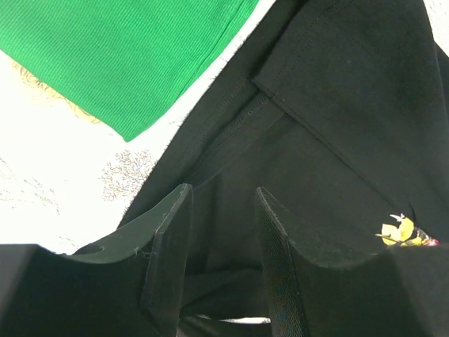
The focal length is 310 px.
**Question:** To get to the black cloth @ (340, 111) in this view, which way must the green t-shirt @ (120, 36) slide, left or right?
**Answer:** right

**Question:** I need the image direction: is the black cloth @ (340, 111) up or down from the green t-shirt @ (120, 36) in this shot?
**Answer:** down

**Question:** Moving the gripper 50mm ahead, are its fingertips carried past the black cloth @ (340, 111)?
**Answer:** no

